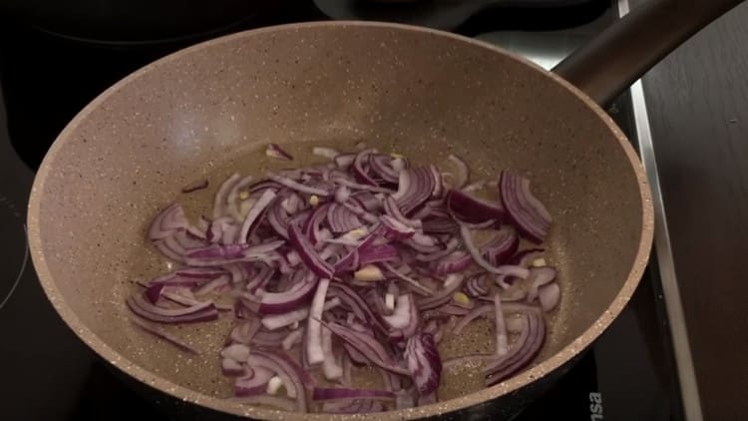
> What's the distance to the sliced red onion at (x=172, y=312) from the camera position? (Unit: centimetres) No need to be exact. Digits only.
54
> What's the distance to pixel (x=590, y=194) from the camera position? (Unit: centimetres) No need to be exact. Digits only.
57
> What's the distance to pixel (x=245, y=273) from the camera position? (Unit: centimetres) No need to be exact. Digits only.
55
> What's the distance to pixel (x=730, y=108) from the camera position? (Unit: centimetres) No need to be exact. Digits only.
71
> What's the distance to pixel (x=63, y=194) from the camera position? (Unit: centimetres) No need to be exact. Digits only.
54
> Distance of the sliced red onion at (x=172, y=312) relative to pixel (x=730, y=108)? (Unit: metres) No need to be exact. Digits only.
0.37
